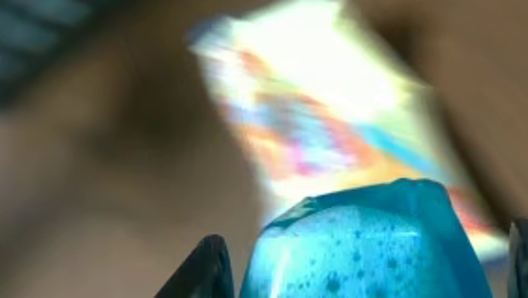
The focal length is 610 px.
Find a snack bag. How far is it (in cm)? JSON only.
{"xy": [321, 102], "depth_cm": 37.3}
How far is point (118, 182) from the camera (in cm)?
46.0
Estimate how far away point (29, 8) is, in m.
0.480
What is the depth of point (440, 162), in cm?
33.1
